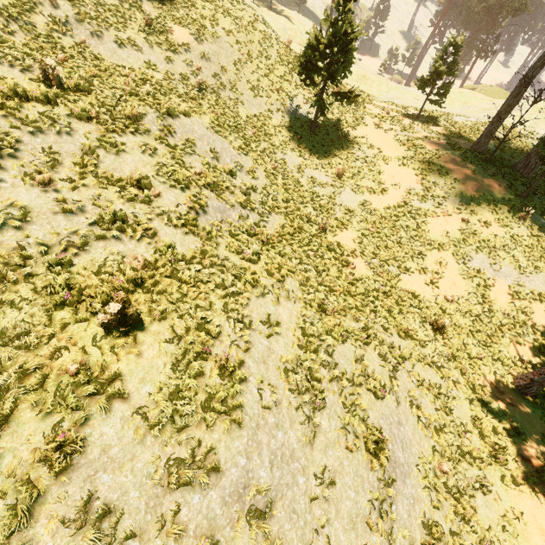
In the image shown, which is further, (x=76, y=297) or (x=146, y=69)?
(x=146, y=69)

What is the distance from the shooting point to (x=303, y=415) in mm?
6367

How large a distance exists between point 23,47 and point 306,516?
53.9 ft

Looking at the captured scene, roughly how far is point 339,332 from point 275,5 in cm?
6992

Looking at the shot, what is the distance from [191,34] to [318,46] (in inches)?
319

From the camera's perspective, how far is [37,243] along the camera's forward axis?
5.81 metres

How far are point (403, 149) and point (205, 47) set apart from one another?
15449mm

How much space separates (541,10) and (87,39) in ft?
369

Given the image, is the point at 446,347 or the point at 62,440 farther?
the point at 446,347

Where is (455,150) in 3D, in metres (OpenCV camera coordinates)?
(13.93, -9.27, 21.01)

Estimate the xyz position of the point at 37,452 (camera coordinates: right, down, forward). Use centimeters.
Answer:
(-318, 243, 375)

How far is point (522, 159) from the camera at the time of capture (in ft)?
69.3

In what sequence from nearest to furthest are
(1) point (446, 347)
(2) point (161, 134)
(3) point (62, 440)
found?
(3) point (62, 440)
(2) point (161, 134)
(1) point (446, 347)

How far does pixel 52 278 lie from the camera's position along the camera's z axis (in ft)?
17.9

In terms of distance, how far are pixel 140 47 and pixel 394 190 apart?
55.3ft

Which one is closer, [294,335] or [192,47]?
[294,335]

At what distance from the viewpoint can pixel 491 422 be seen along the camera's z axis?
415 inches

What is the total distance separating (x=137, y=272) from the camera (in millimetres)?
6406

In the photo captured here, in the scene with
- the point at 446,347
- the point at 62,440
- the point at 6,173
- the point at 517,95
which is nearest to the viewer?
the point at 62,440

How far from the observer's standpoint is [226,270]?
807 cm

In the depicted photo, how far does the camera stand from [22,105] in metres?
7.59

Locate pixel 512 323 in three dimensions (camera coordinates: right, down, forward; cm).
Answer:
(1200, 254, 1382)

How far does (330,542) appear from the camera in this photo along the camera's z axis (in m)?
5.53
